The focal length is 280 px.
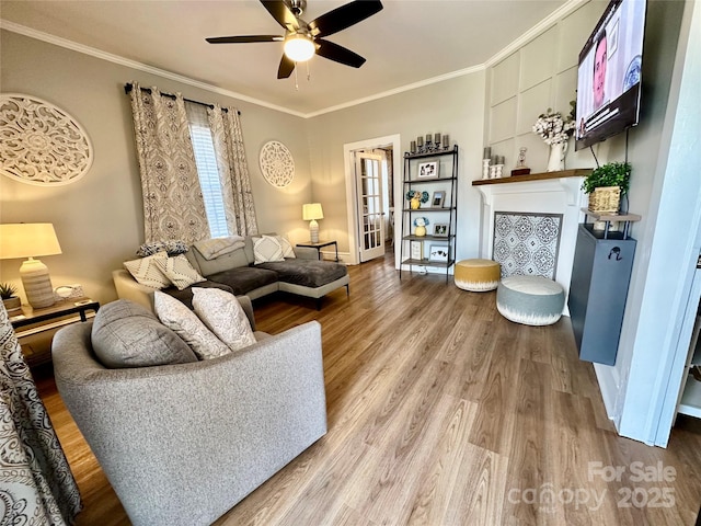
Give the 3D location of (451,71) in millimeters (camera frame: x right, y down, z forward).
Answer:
(1324, -2497, 3652)

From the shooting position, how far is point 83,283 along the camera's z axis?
9.02 ft

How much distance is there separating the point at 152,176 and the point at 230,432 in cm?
307

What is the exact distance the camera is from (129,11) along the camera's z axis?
86.1 inches

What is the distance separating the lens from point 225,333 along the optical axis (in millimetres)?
1352

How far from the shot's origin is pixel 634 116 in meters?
1.34

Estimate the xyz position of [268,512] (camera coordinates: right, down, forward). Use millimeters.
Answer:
(-333, 1018, 1142)

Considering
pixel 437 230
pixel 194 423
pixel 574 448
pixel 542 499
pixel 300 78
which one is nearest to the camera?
pixel 194 423

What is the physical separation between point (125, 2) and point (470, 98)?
363 cm

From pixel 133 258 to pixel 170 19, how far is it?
2279 mm

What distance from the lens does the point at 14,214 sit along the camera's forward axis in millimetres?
2336

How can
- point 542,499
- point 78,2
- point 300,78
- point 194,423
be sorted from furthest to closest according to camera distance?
point 300,78
point 78,2
point 542,499
point 194,423

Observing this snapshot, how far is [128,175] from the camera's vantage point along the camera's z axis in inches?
117

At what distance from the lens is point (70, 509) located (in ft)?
3.65

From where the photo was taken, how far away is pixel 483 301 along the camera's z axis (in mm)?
3154

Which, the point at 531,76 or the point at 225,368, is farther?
the point at 531,76

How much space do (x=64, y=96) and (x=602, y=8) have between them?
4692 mm

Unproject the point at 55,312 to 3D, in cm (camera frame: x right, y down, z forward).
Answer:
(-221, 37, 209)

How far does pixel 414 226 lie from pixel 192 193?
10.3 ft

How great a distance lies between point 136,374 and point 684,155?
2.13 meters

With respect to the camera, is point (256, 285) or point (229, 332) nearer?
point (229, 332)

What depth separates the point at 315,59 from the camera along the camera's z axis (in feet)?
10.1

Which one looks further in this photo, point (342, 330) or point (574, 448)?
point (342, 330)
